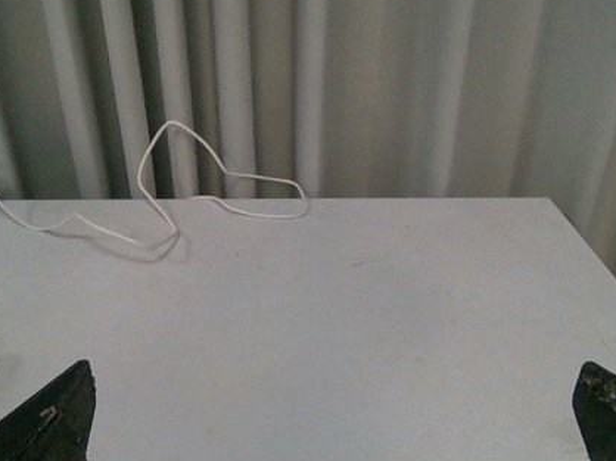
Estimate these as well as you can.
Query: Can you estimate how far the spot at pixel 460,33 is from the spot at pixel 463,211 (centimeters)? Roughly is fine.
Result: 17
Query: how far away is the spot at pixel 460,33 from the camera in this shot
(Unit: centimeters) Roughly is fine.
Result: 55
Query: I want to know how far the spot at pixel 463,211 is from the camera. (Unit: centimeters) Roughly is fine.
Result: 59
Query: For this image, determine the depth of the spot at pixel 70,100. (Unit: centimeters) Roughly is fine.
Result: 58
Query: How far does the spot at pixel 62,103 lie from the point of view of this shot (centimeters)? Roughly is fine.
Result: 58
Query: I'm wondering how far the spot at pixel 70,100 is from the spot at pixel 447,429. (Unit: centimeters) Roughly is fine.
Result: 47
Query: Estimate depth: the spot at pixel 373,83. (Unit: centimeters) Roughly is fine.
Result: 59
